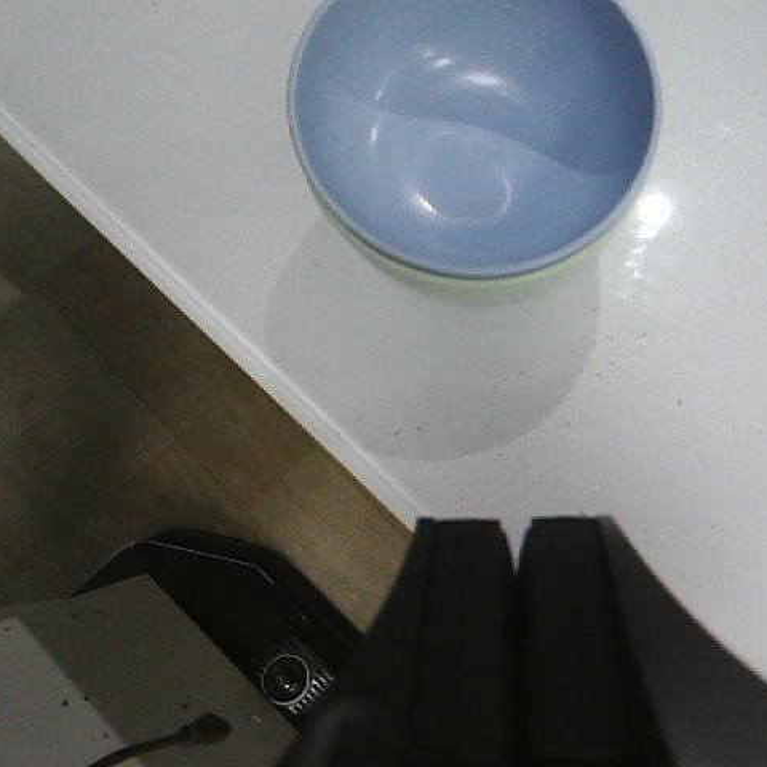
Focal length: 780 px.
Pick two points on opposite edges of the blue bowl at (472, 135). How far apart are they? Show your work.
Physical span ≈ 12.9 cm
Edges: (293, 139), (652, 139)
Span in pixels = 652 − 293 = 359 px
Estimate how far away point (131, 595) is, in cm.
83.6
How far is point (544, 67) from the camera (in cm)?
33.0
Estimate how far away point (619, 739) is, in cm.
7.3
